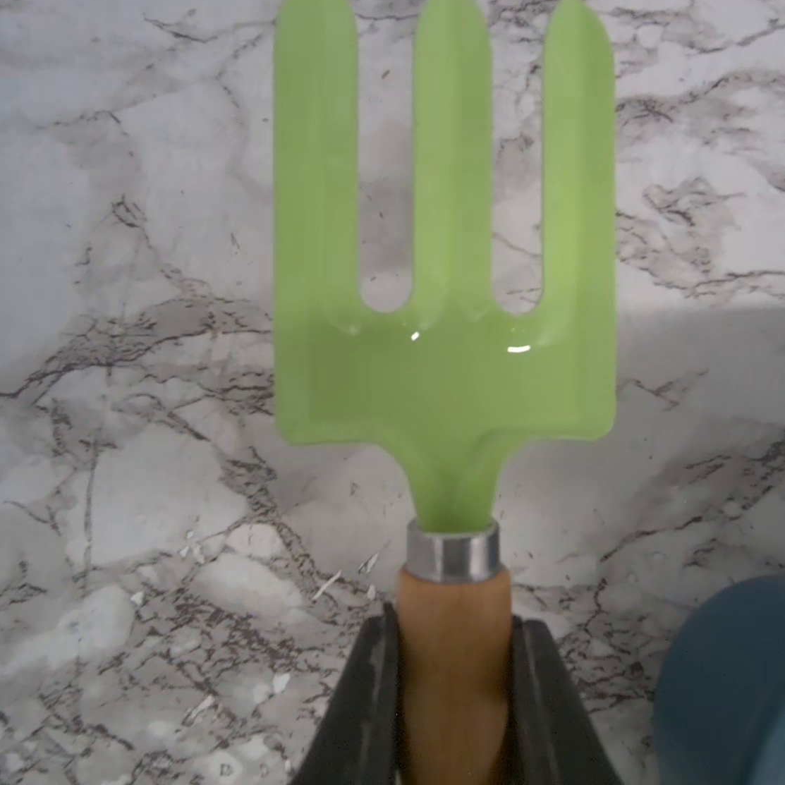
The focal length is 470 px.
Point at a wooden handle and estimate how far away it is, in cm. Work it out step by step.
Location: (451, 618)
Endpoints: (401, 676), (509, 676)
Apparent size = 509 - 401 = 108 px
Actual size ≈ 1.8 cm
Distance = focal length · actual size / apparent size = 470 · 1.8 / 108 = 7.8 cm
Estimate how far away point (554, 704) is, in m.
0.068
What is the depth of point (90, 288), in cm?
16.5
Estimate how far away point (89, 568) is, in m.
0.153
